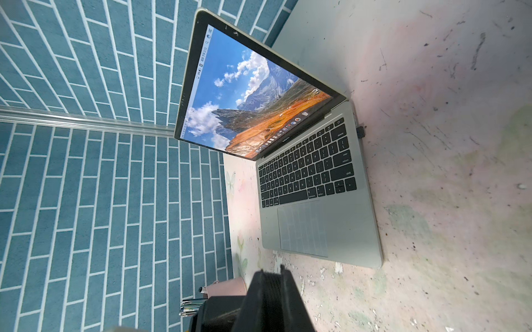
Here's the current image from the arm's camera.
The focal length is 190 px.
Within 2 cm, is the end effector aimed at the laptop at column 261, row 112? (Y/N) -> N
